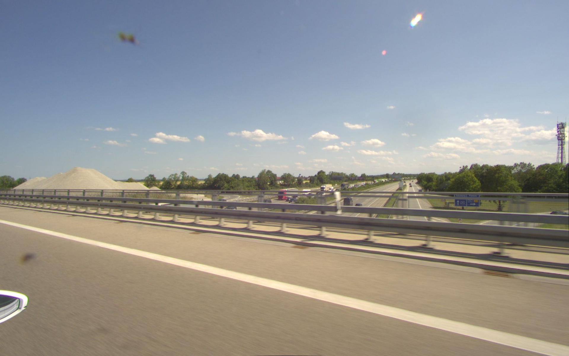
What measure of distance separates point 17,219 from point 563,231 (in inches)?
754

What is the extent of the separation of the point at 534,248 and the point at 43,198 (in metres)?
25.2

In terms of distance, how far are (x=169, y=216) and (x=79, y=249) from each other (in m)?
6.02

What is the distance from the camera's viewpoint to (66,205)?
20.0m

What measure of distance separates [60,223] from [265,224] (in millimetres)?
8549

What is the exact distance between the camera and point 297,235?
8.15 metres

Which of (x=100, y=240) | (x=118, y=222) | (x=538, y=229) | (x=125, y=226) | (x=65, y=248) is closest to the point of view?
(x=538, y=229)

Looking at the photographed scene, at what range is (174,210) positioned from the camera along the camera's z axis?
11.4 metres

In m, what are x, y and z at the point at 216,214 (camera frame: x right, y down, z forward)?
(-2.38, 1.02, 10.08)

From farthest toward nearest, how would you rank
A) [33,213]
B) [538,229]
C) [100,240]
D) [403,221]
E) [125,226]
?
[33,213] > [125,226] > [100,240] > [403,221] > [538,229]

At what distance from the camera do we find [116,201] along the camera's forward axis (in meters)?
16.5

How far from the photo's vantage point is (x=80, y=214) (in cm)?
1501

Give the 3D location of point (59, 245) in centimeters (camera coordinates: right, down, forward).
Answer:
(-580, 153, 749)

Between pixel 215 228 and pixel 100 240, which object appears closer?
pixel 100 240

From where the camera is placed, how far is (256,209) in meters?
10.6

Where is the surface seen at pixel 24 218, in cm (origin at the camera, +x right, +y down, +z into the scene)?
(-1210, 159, 1354)

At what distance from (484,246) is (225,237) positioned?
6.50 metres

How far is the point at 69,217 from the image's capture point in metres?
13.9

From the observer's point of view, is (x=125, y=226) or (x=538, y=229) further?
(x=125, y=226)

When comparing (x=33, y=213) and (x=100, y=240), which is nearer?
(x=100, y=240)

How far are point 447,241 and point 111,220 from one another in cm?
1288

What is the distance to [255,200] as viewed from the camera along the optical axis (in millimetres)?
10679

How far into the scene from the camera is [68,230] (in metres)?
9.98
